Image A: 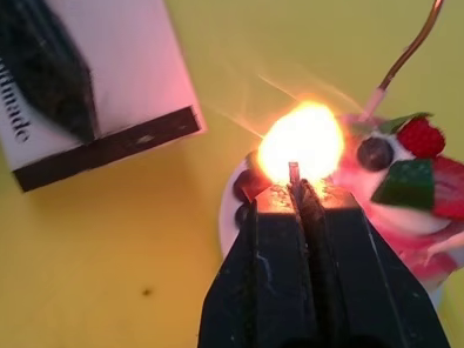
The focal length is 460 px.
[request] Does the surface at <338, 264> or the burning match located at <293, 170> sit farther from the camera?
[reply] the burning match located at <293, 170>
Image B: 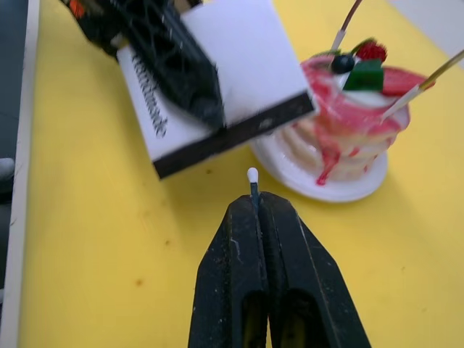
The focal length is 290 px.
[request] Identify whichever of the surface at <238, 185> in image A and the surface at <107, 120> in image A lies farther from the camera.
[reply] the surface at <238, 185> in image A
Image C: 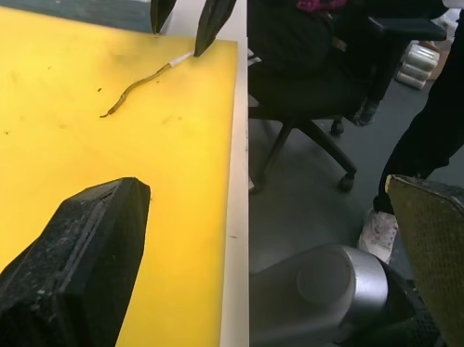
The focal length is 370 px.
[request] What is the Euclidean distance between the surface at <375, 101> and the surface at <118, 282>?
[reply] 99.3 cm
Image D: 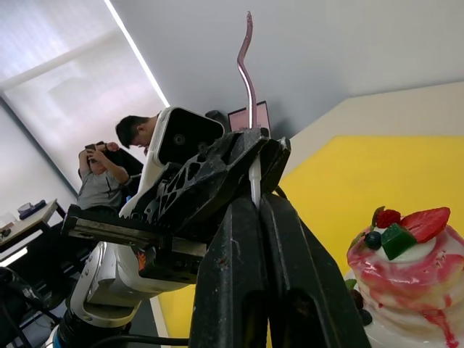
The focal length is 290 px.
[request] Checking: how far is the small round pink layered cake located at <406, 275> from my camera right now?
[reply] 19.7 cm
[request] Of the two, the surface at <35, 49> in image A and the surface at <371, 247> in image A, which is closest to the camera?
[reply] the surface at <371, 247> in image A
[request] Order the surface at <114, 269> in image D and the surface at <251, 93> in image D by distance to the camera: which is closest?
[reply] the surface at <251, 93> in image D
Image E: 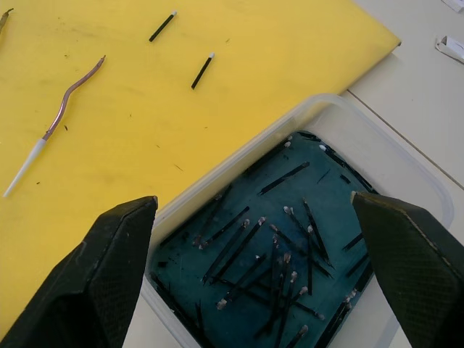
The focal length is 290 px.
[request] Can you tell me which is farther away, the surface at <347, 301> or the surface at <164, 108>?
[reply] the surface at <164, 108>
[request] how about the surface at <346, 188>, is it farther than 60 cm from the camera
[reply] no
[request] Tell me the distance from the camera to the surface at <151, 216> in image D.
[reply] 14.9 cm
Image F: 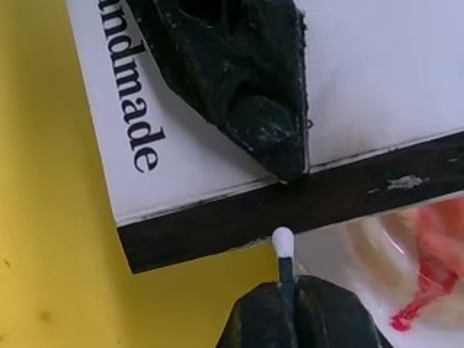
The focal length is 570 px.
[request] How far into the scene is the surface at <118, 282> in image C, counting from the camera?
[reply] 7.4 cm
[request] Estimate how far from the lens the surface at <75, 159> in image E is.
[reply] 20.7 cm
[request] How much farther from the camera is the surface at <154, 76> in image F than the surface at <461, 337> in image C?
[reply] 5.2 cm
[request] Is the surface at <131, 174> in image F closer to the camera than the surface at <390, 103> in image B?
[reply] yes
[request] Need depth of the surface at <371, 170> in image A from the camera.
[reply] 18.5 cm
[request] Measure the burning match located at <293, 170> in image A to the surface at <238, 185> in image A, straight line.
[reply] 14.2 cm
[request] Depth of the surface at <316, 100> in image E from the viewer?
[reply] 22.3 cm
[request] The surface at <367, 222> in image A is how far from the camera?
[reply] 7.6 cm
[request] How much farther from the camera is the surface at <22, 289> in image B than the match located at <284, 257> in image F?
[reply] 4.7 cm
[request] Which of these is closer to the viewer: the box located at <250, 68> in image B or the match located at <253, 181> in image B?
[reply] the match
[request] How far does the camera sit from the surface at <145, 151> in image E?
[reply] 22.4 cm
